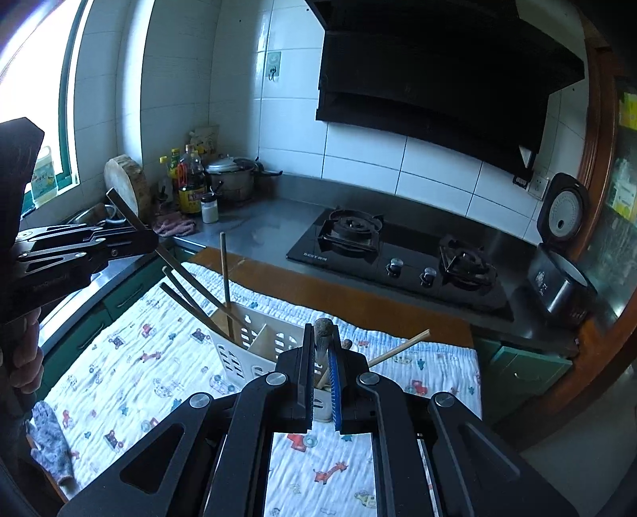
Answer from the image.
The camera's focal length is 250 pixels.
Is it the case that the point at (512, 362) lies farther from the camera than the printed cloth at (139, 358)?
Answer: yes
Which one is more in the foreground, the dark-tipped wooden handle at (322, 327) or the point at (294, 306)?
Answer: the dark-tipped wooden handle at (322, 327)
Pick the farther one: the point at (366, 84) or the point at (313, 128).
Answer: the point at (313, 128)
Let me know the depth of the point at (316, 171).
Answer: 1024 mm
Which of the two, the point at (134, 372) or the point at (366, 275), is further from the camera?
Answer: the point at (366, 275)
What's the distance between the point at (316, 171) and the printed cloth at (139, 358)?
Answer: 964 mm
What's the distance between the point at (512, 362) and the dark-tipped wooden handle at (322, 327)?
Answer: 766 mm
What's the straight distance from the point at (134, 372) over to the point at (366, 84)?
Answer: 1054 mm
